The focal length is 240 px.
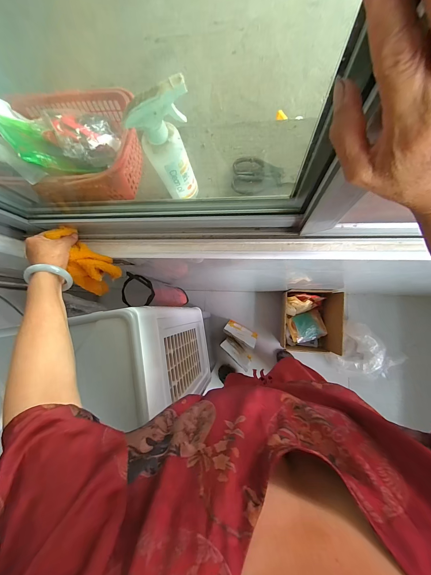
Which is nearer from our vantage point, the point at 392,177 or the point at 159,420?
the point at 392,177

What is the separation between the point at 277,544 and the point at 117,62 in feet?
9.011

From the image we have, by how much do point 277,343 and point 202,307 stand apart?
1.575 ft

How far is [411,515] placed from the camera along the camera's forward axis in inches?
7.20

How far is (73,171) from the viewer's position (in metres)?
0.432

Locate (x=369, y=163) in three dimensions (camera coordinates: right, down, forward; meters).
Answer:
(0.107, -0.086, 0.165)

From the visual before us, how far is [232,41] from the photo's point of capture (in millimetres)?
1693

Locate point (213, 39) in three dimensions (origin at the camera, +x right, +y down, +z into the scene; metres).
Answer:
(-0.014, -1.765, 1.702)

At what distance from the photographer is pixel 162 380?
52.8cm

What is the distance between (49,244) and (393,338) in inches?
57.26

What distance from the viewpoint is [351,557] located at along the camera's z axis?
162 mm

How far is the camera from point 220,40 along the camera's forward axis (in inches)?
67.06

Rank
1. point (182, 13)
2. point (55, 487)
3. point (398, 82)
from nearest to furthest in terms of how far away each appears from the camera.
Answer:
point (398, 82), point (55, 487), point (182, 13)

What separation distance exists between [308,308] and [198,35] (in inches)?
78.13

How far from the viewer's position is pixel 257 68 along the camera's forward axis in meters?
1.695

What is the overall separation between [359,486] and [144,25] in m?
2.932

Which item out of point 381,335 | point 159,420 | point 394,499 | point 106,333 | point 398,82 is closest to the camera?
point 398,82

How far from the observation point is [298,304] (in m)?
1.215

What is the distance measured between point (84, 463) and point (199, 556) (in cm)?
13.4

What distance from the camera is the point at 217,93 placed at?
5.786 feet

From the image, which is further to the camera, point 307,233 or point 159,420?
point 307,233

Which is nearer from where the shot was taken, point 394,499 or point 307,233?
point 394,499

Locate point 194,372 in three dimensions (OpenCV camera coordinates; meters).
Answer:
(-0.070, 0.291, 0.819)
